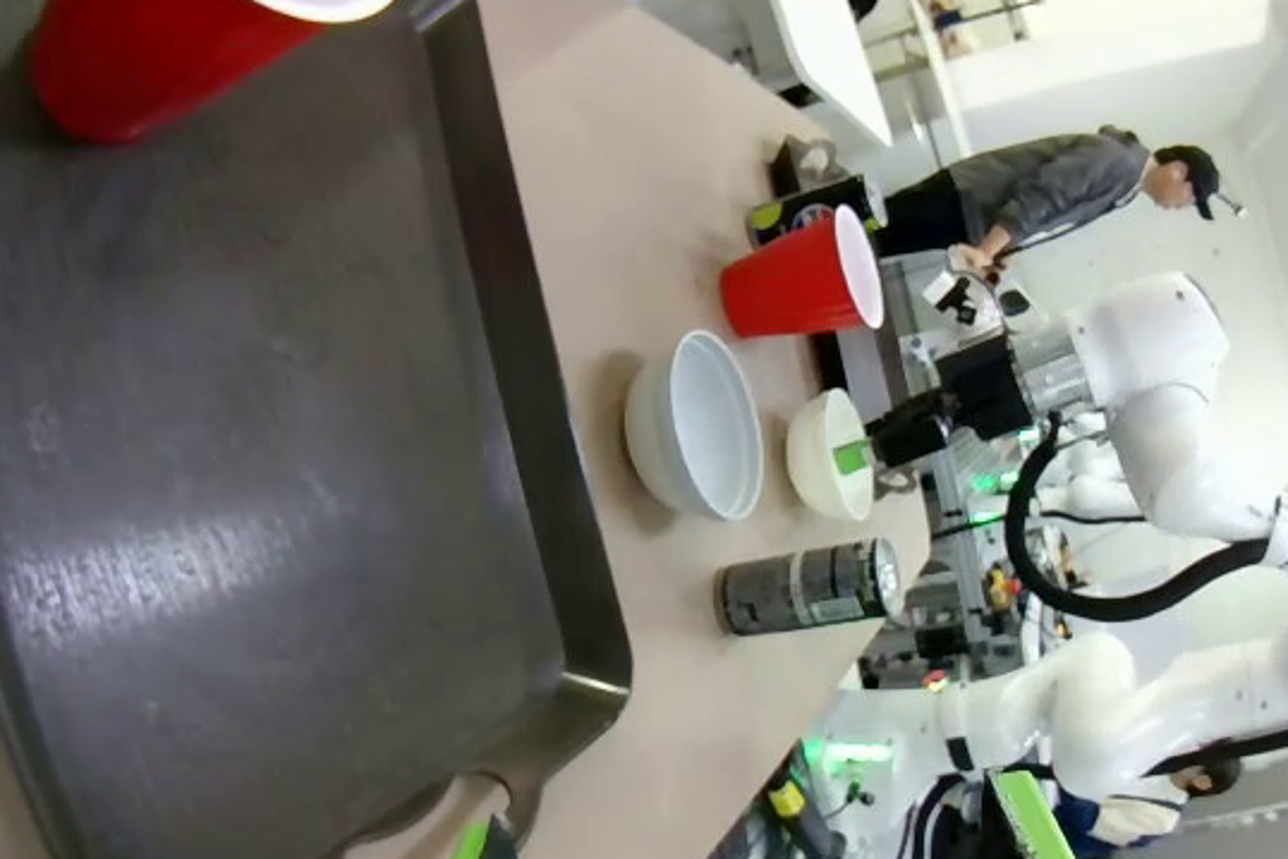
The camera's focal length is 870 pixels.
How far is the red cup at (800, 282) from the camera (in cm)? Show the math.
Physical size: about 7.1 cm
Edges: (795, 233), (806, 333)
Apparent size = sqrt((806 - 795)^2 + (333 - 233)^2) = 101 px
Distance = focal length * physical size / apparent size = 870 * 7.1 / 101 = 61.2 cm
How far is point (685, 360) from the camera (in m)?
0.504
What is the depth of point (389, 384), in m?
0.351
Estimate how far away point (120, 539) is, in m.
0.231
